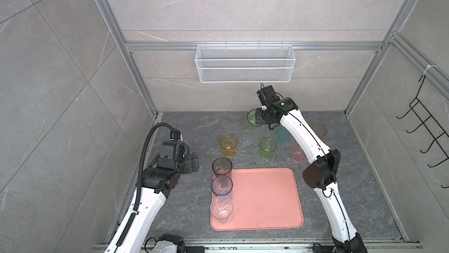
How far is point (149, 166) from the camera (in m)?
0.564
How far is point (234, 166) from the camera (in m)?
0.999
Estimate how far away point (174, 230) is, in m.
0.814
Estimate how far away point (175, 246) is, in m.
0.636
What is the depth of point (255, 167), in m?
0.999
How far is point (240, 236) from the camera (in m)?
0.799
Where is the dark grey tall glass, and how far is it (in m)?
(220, 164), 0.851 m
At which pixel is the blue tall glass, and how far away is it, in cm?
(221, 186), 86.0 cm
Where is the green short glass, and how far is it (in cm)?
(267, 148), 104.7 cm
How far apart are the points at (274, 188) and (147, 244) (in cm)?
54.9
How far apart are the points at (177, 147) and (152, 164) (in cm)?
8.1
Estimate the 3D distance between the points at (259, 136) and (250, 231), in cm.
48.0
